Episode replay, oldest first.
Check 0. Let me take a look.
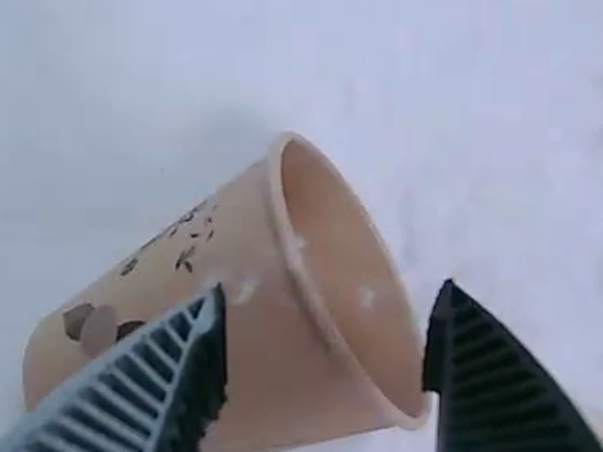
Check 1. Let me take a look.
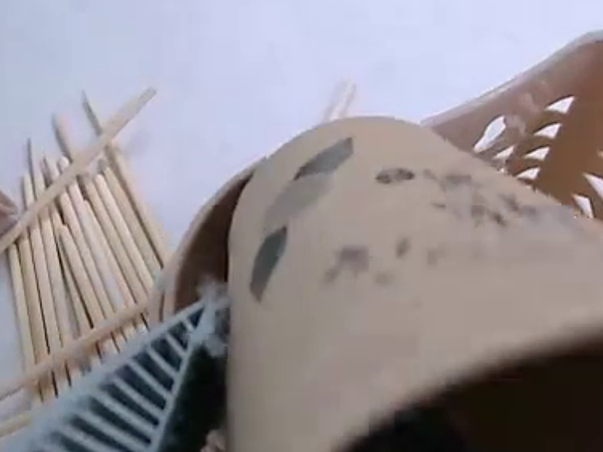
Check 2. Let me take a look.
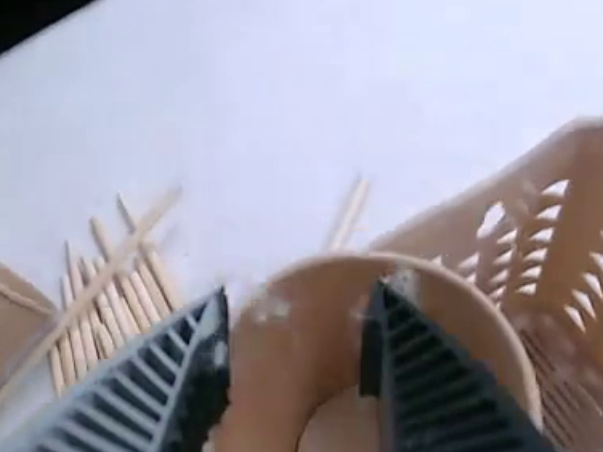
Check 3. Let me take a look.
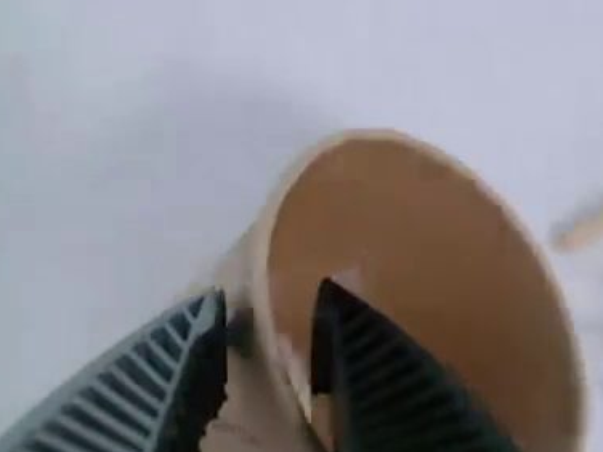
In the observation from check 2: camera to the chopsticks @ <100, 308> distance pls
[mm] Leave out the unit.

341

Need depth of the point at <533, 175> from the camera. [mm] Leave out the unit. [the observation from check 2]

225

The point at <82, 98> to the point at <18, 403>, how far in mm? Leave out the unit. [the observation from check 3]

90

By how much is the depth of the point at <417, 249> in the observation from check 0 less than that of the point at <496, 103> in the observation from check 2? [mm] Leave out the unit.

157

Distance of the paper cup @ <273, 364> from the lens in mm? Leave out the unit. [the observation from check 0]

142

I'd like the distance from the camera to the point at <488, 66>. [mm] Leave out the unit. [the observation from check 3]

178

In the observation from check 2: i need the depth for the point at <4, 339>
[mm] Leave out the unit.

320

